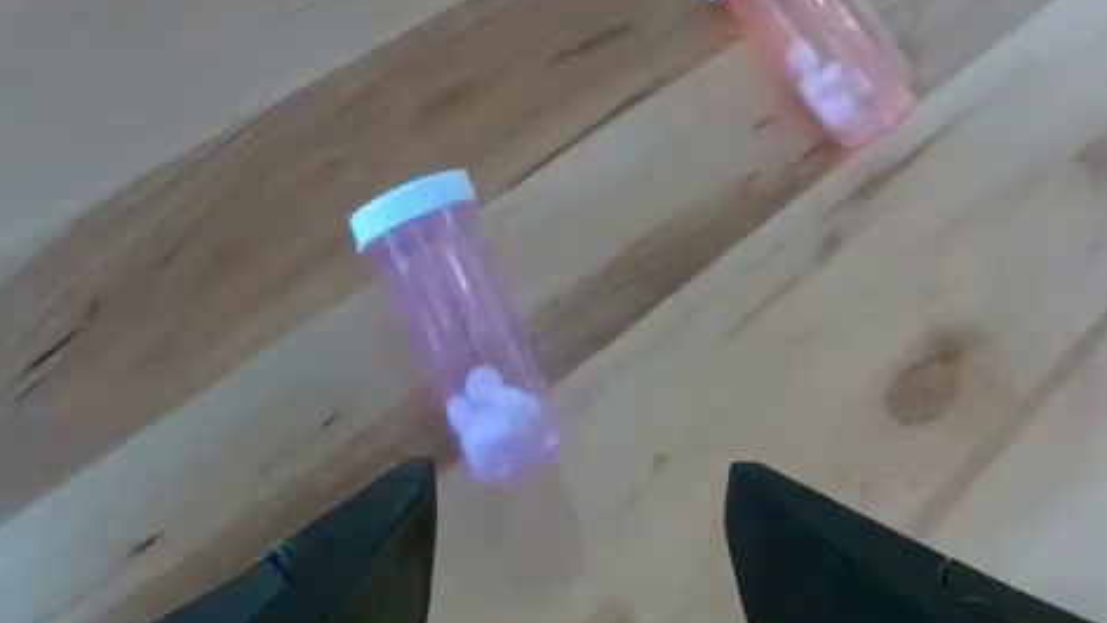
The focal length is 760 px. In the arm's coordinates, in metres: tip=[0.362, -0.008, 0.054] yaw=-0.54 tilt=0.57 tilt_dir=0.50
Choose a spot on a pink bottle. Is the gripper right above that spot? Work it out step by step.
Pink bottle: at (414, 226)
Spot straight below the gripper: (482, 488)
Offset right in the image ≈ -0.017 m
Offset up in the image ≈ 0.058 m
Image right, in the arm's axes = (cos(yaw), sin(yaw)) = (cos(-0.54), sin(-0.54)) = (0.858, -0.514)
Image up, in the arm's axes = (-sin(yaw), cos(yaw)) = (0.514, 0.858)
Move = offset right × image right + offset up × image up = -0.017 × (0.858, -0.514) + 0.058 × (0.514, 0.858) = (0.015, 0.059) m
Goal = tip + move = (0.362, -0.008) + (0.015, 0.059) = (0.377, 0.051) m
Length of the move = √(0.015² + 0.059²) = 0.061 m
Lined up (within 0.02 m)? 0.061 ≥ 0.02, so no
